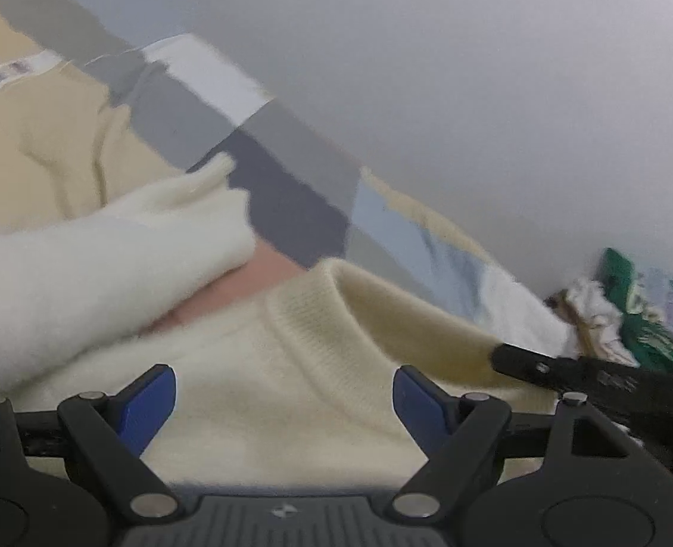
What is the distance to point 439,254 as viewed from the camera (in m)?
0.69

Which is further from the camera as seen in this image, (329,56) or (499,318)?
(329,56)

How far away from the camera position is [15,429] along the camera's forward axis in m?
0.07

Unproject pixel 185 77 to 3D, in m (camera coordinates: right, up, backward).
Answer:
(-0.189, 0.254, -0.512)

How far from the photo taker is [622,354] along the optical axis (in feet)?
3.96

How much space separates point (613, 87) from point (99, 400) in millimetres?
1481

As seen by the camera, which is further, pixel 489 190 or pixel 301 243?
pixel 489 190

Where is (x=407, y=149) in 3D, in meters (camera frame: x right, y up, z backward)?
(0.213, 0.364, -1.276)

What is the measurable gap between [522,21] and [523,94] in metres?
0.22

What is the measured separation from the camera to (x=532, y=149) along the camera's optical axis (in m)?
1.23

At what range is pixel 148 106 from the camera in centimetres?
40.9

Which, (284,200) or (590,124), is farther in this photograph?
(590,124)

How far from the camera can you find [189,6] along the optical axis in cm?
108.8

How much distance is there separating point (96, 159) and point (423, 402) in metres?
0.31

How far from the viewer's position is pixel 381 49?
1.13 meters

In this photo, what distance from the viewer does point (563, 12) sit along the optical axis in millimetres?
1004

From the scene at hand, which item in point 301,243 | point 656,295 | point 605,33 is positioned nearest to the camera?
point 301,243

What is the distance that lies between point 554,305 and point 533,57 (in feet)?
2.83

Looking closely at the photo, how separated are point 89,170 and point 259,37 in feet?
3.38

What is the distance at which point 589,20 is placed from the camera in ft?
3.28

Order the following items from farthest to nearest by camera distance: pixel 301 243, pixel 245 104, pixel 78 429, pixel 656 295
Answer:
pixel 656 295
pixel 245 104
pixel 301 243
pixel 78 429

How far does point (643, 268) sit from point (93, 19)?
1.65m

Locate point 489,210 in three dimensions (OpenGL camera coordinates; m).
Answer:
(0.491, 0.200, -1.353)
